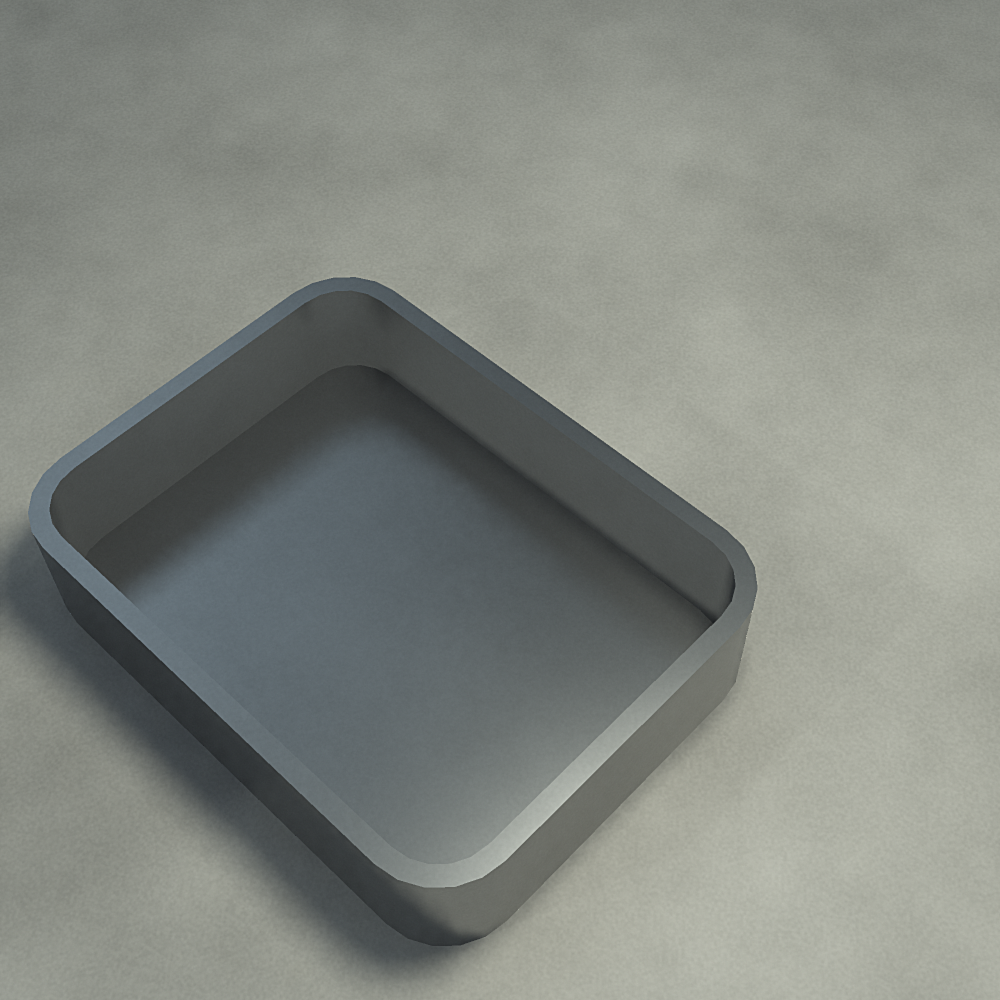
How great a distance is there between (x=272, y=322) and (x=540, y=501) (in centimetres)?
6.8

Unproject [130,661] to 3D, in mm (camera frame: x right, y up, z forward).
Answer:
(-72, -31, 293)

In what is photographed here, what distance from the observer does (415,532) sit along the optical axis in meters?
0.318

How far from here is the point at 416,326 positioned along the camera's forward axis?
0.319 meters

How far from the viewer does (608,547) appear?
0.315 metres

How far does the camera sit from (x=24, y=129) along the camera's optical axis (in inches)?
15.71

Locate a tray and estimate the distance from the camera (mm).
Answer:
(398,599), 308 mm

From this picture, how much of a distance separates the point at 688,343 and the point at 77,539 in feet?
0.473

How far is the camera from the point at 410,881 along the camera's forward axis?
0.247m

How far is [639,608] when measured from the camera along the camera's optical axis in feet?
1.004

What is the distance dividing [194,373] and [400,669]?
75mm

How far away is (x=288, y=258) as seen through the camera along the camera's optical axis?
14.56 inches

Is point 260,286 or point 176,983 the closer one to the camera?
point 176,983

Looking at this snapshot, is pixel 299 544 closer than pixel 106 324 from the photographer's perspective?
Yes

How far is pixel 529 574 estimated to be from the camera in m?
0.311

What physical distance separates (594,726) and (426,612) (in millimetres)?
42

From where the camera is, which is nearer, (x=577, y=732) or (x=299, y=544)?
(x=577, y=732)

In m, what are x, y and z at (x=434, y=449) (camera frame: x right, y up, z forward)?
(-0.014, 0.011, 0.331)
